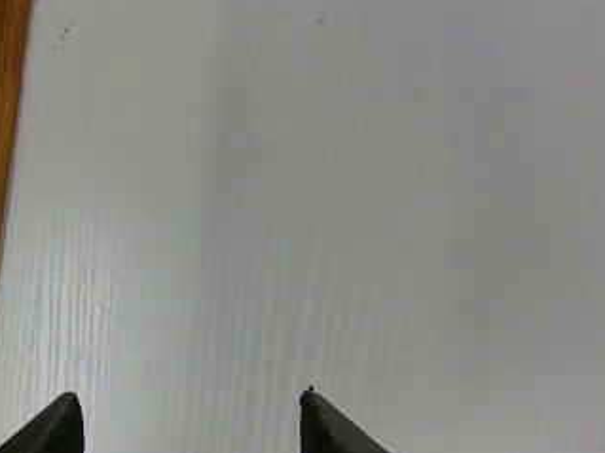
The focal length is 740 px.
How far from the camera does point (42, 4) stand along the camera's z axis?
0.31m

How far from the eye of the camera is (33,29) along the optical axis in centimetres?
30.7

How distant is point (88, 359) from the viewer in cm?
30.3

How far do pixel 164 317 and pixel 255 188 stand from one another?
0.06 meters

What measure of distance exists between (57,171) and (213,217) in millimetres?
70

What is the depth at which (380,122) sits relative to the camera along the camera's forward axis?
293 millimetres

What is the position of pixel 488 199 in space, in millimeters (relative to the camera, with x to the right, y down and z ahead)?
(68, -9, 289)

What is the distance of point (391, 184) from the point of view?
29.2cm

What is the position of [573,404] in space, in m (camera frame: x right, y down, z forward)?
(0.100, 0.067, 0.285)

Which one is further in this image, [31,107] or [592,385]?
[31,107]

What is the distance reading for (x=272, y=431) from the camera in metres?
0.30

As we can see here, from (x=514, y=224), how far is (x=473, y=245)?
16 mm

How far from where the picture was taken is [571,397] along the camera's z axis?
0.935 ft

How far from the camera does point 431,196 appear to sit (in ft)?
0.95

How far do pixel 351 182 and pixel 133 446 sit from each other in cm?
14.1

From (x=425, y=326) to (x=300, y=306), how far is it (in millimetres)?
48

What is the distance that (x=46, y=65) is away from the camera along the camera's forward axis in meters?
0.31

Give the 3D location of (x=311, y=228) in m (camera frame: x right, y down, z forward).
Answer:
(0.003, 0.001, 0.295)
